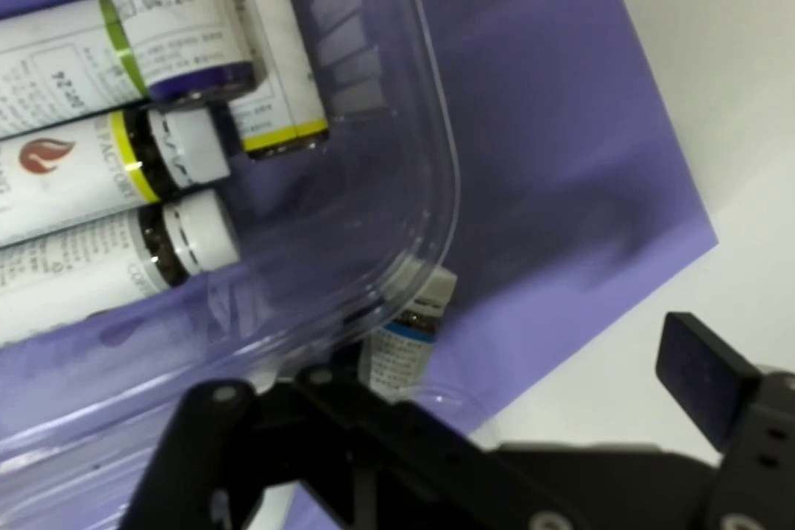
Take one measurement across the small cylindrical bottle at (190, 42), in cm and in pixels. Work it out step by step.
Real size ≈ 2.4 cm
Endpoints: (137, 60), (241, 27)
Size in the image = √((241 - 137)² + (60 - 27)²) = 109 px
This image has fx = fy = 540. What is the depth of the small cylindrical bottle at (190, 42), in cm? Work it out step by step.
Distance = focal length · real size / size in the image = 540 · 2.4 / 109 = 11.9 cm
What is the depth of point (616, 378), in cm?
22.3
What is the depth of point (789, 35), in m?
0.21
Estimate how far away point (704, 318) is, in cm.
22.9
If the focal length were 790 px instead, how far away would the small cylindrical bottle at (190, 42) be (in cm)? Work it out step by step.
Distance = focal length · real size / size in the image = 790 · 2.4 / 109 = 17.4 cm
